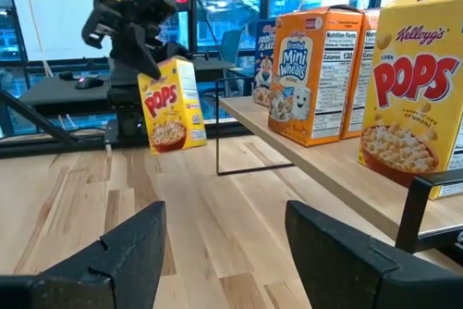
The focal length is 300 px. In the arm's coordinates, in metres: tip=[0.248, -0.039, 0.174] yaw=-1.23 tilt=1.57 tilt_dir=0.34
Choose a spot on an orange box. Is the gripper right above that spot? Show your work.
Orange box: at (318, 31)
Spot straight below the gripper: below the image
Error right in the image ≈ 0.091 m
Error up in the image ≈ 0.186 m
Image right, in the arm's axes = (cos(yaw), sin(yaw)) = (cos(-1.23), sin(-1.23)) = (0.334, -0.942)
Image up, in the arm's axes = (-sin(yaw), cos(yaw)) = (0.942, 0.334)
Move = error right × image right + error up × image up = 0.091 × (0.334, -0.942) + 0.186 × (0.942, 0.334) = (0.206, -0.024) m
New position = tip + move = (0.248, -0.039) + (0.206, -0.024) = (0.454, -0.063) m
Length of the move = √(0.206² + (-0.024)²) = 0.207 m
Lined up (within 0.02 m)? 0.207 ≥ 0.02, so no
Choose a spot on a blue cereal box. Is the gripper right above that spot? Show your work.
Blue cereal box: at (266, 25)
Spot straight below the gripper: below the image
Error right in the image ≈ 0.081 m
Error up in the image ≈ 0.369 m
Image right, in the arm's axes = (cos(yaw), sin(yaw)) = (cos(-1.23), sin(-1.23)) = (0.334, -0.942)
Image up, in the arm's axes = (-sin(yaw), cos(yaw)) = (0.942, 0.334)
Move = error right × image right + error up × image up = 0.081 × (0.334, -0.942) + 0.369 × (0.942, 0.334) = (0.375, 0.047) m
New position = tip + move = (0.248, -0.039) + (0.375, 0.047) = (0.623, 0.008) m
Length of the move = √(0.375² + 0.047²) = 0.378 m
Lined up (within 0.02 m)? 0.378 ≥ 0.02, so no
